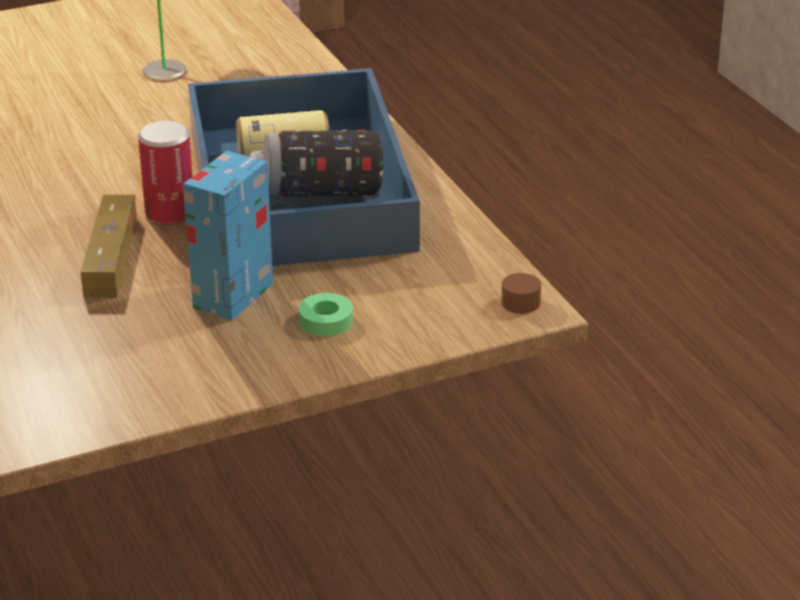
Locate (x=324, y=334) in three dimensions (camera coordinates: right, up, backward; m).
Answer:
(-0.090, -0.041, -2.239)

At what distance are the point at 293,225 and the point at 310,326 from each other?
0.17 meters

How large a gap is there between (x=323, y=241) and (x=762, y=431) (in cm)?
132.8

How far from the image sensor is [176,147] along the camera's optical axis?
239.8 centimetres

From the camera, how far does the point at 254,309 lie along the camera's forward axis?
90.16 inches

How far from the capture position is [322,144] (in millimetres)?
2366

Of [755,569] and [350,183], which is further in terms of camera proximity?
[755,569]

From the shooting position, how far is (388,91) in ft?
14.96

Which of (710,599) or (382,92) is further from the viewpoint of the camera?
(382,92)

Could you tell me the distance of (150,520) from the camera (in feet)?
10.55

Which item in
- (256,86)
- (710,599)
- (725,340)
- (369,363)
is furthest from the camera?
(725,340)

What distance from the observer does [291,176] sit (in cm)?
235.7

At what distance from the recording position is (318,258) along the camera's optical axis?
2.38 metres

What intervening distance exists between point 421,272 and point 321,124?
1.029 feet

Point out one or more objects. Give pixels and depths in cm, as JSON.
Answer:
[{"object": "box", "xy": [228, 234], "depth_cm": 220.6}, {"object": "can", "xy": [164, 170], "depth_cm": 241.0}]

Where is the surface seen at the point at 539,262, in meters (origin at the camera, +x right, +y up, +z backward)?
(0.288, 0.078, -3.904)

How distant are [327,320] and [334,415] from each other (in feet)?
4.08

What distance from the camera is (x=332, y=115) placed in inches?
106.02
